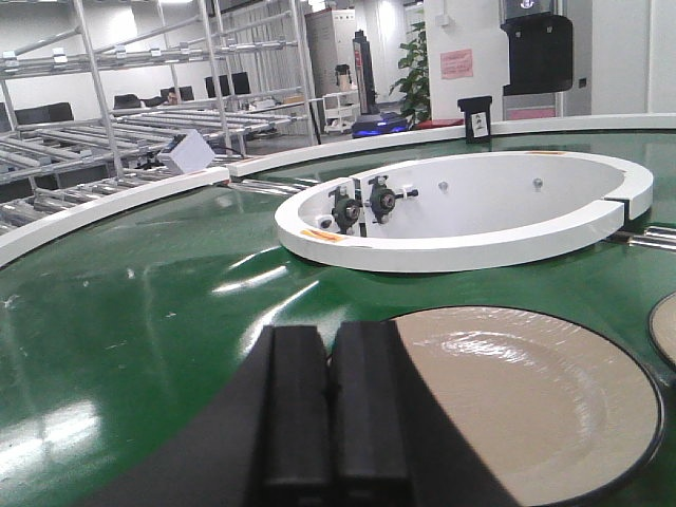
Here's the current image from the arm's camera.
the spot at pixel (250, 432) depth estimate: 8.1 centimeters
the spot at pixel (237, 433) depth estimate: 8.1 centimeters
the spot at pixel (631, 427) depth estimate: 30.0 centimeters
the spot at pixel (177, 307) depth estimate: 63.9 centimeters
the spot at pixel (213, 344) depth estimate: 53.2 centimeters
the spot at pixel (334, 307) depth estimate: 58.0 centimeters
